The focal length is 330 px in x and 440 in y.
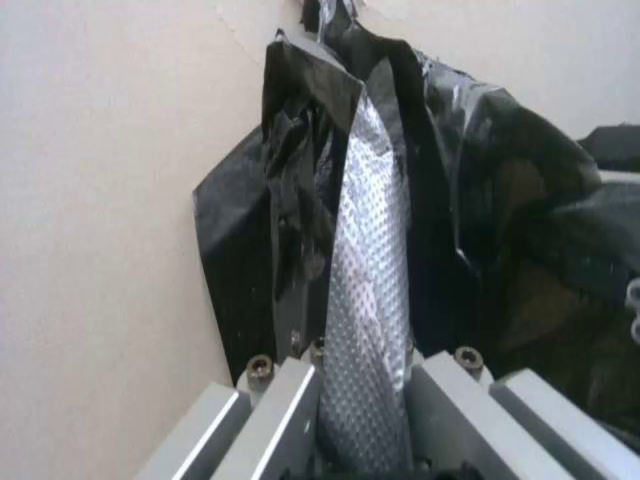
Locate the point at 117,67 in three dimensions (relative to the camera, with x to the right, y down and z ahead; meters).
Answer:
(-0.128, -0.084, 0.204)

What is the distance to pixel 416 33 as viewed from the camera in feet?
0.889

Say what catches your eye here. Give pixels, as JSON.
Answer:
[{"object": "bag", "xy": [373, 267]}]

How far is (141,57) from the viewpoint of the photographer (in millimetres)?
209

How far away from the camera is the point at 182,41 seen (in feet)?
0.714

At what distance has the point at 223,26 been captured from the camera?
225 millimetres

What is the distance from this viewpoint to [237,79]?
22.8cm

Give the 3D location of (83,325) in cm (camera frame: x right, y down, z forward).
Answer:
(-15.0, 4.0, 20.5)

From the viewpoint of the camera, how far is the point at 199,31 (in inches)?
8.70

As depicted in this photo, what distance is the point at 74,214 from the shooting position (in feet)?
0.653

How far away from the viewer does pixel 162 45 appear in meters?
0.213
